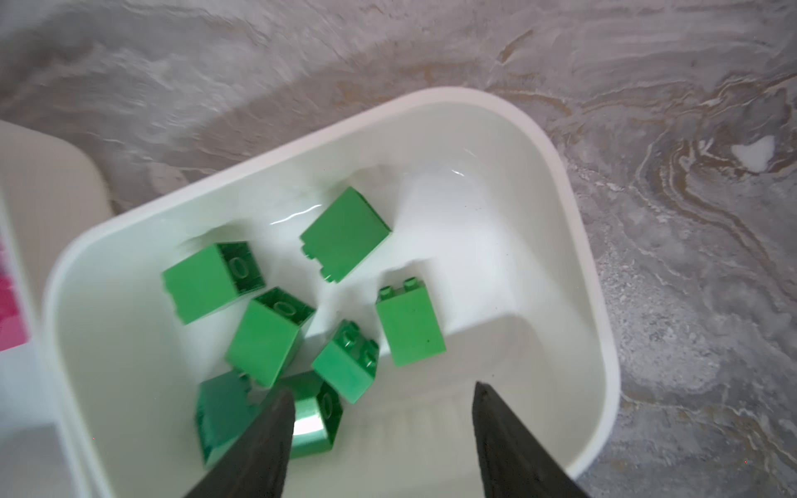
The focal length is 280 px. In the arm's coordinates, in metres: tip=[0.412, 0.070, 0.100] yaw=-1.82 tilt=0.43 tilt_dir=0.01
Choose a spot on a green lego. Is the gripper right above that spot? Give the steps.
Green lego: at (347, 232)
Where the gripper would land: (390, 328)
Offset right in the picture ~ -0.023 m
Offset up in the picture ~ 0.053 m
Picture right, in the arm's axes = (cos(yaw), sin(yaw)) = (cos(-1.82), sin(-1.82)) = (-0.247, -0.969)
Picture up, in the arm's axes = (-sin(yaw), cos(yaw)) = (0.969, -0.247)
Move = offset right * picture right + offset up * picture up = -0.023 * (-0.247, -0.969) + 0.053 * (0.969, -0.247) = (0.057, 0.009) m
Target = tip + move = (0.412, 0.070) + (0.057, 0.009) = (0.469, 0.079) m
Distance to move = sqrt(0.057**2 + 0.009**2) = 0.058 m
Lined up (within 0.02 m)? 0.058 >= 0.02, so no
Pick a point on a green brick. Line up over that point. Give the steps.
Green brick: at (344, 364)
Where the gripper would land: (390, 328)
Offset right in the picture ~ -0.024 m
Offset up in the picture ~ -0.014 m
Picture right, in the arm's axes = (cos(yaw), sin(yaw)) = (cos(-1.82), sin(-1.82)) = (-0.247, -0.969)
Picture up, in the arm's axes = (-sin(yaw), cos(yaw)) = (0.969, -0.247)
Move = offset right * picture right + offset up * picture up = -0.024 * (-0.247, -0.969) + (-0.014) * (0.969, -0.247) = (-0.008, 0.027) m
Target = tip + move = (0.412, 0.070) + (-0.008, 0.027) = (0.404, 0.097) m
Distance to move = sqrt((-0.008)**2 + 0.027**2) = 0.028 m
Already lined up (within 0.02 m)? 0.028 >= 0.02, so no
